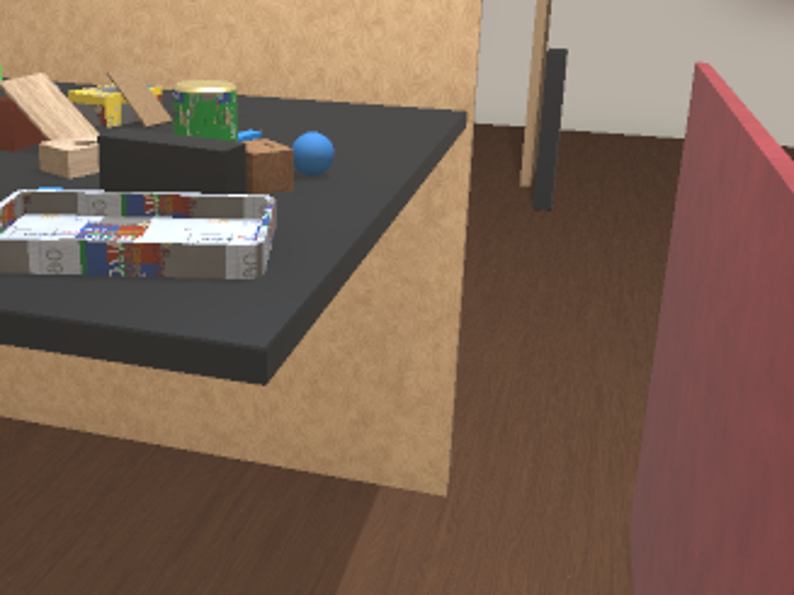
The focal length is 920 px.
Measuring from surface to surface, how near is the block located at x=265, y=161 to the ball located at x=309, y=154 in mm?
30 mm.
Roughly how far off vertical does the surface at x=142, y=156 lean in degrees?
0 deg.
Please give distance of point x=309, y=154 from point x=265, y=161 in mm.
81 mm.
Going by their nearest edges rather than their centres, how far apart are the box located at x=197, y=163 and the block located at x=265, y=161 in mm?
27 mm.
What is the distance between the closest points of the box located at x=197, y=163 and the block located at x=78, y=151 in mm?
70 mm.
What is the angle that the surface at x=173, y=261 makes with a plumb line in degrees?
0 deg.
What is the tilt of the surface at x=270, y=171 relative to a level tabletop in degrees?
90 deg.
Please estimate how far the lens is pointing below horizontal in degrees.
22 deg.
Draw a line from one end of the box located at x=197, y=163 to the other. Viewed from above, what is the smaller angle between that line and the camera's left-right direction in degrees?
20 deg.
